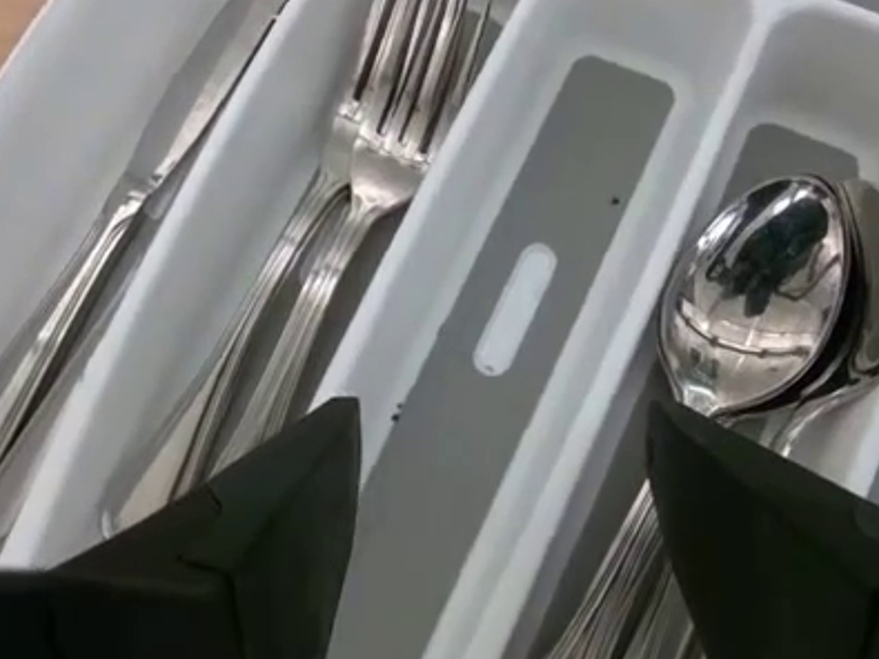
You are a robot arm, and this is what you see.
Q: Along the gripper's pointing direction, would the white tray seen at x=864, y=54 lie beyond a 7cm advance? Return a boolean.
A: true
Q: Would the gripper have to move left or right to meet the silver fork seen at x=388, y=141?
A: left
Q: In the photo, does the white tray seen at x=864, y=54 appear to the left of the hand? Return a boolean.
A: false
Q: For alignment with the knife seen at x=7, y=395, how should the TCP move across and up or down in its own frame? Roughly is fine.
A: 14cm to the left, then 5cm down
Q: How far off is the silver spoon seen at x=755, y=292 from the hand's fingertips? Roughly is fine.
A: around 9cm
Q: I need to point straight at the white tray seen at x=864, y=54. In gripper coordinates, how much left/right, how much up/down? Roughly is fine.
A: 10cm to the right, then 5cm up
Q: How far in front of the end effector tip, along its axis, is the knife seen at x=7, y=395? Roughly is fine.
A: around 9cm
